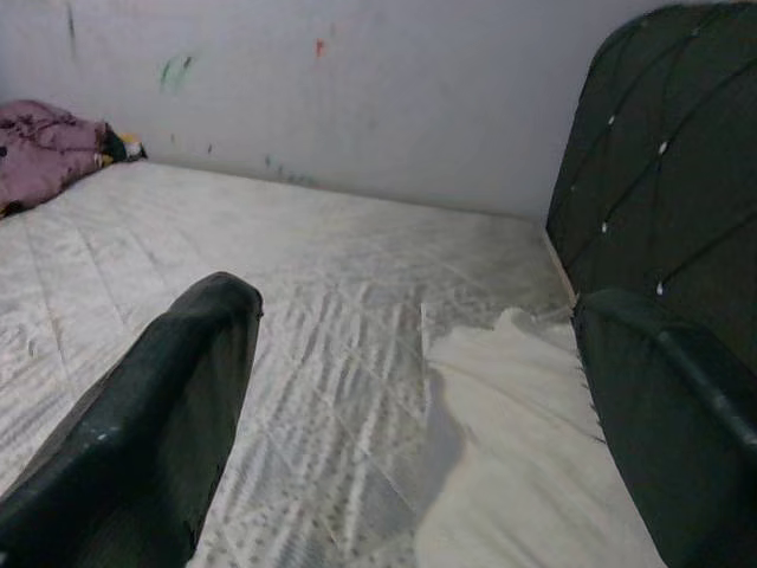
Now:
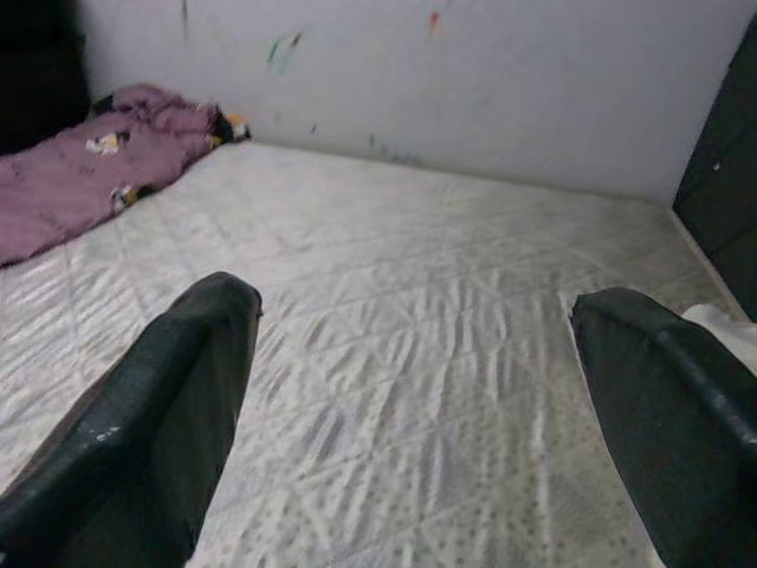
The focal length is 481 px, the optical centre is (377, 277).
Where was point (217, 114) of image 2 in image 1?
[107, 132]
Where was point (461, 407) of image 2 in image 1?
[295, 413]
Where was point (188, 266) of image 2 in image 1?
[44, 284]
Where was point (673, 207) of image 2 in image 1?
[545, 225]
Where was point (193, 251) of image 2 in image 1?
[53, 268]
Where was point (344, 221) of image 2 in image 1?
[224, 239]
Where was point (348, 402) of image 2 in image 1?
hidden
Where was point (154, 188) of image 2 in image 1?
[25, 206]
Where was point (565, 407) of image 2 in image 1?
[399, 409]
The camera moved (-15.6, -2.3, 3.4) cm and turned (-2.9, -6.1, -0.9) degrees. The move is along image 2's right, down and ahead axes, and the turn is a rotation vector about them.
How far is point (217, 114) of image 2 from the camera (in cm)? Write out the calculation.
Same point in image 1: (107, 132)
Lens distortion: small
Without the rotation = (107, 132) rotated by (2.9, 6.1, 0.9) degrees = (169, 110)
Parallax in x = 169 - 217 = -48 px
Pixels from centre = 169 - 377 = -208 px
Depth = (focal length * move right - pixels from centre * move ahead) / parallax = (481 * (-15.6) - (-208) * 3.4) / (-48) = (-7503.6 - (-707.2)) / (-48) = -6796.4 / (-48) = 141.6 cm
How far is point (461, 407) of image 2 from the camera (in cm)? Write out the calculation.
Same point in image 1: (295, 413)
Lens distortion: small
Without the rotation = (295, 413) rotated by (2.9, 6.1, 0.9) degrees = (346, 385)
Parallax in x = 346 - 461 = -115 px
Pixels from centre = 346 - 377 = -31 px
Depth = (focal length * move right - pixels from centre * move ahead) / parallax = (481 * (-15.6) - (-31) * 3.4) / (-115) = (-7503.6 - (-105.4)) / (-115) = -7398.2 / (-115) = 64.3 cm
